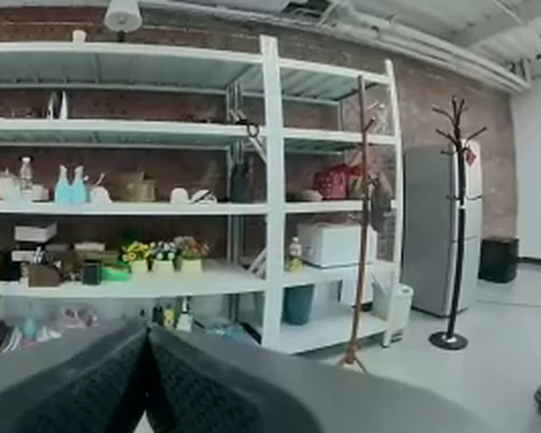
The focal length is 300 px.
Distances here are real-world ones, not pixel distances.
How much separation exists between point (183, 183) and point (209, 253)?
0.565 m

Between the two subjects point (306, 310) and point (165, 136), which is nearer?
point (165, 136)

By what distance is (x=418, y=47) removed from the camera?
9.447 feet

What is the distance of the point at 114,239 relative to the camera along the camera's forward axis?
191.9cm

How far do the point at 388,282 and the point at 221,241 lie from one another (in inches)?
48.61

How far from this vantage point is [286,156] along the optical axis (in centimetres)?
249.1

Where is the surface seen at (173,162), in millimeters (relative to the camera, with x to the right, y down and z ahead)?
(-671, -378, 2069)

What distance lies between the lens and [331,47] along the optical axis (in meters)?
2.672

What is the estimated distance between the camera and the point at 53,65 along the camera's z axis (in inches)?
52.04

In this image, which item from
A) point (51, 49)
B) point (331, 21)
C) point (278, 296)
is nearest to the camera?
point (51, 49)

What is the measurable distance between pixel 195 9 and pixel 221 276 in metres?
1.873

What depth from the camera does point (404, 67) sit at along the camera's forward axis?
3146mm

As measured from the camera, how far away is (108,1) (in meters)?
1.617

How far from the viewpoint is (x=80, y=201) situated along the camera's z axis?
132.1cm

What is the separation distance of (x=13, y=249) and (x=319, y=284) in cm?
238.6

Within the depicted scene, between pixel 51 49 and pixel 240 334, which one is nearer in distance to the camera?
pixel 51 49

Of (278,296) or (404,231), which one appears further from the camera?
(404,231)

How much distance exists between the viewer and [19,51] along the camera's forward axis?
1024mm

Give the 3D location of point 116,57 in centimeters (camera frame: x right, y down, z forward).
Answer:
(-78.7, -87.4, 137.2)

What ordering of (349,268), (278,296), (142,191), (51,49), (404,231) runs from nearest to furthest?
(51,49)
(142,191)
(278,296)
(349,268)
(404,231)

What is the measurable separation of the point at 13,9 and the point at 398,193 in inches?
121.50

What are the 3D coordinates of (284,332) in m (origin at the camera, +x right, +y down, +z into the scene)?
(0.117, 0.759, 2.050)

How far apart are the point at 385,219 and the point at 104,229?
1.732 m
